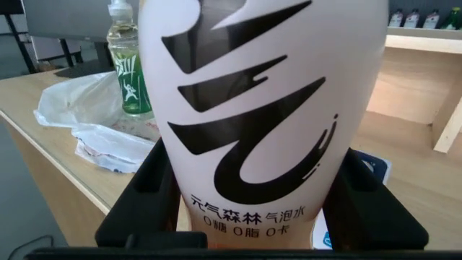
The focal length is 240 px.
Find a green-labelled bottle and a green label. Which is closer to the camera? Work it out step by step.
Green-labelled bottle: pixel (450, 21), depth ≈ 138.6 cm
Green label: pixel (135, 98), depth ≈ 48.0 cm
Comparison: 48.0 < 138.6
Answer: green label
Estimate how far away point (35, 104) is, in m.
0.59
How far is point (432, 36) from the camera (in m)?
0.37
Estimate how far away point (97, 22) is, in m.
0.72
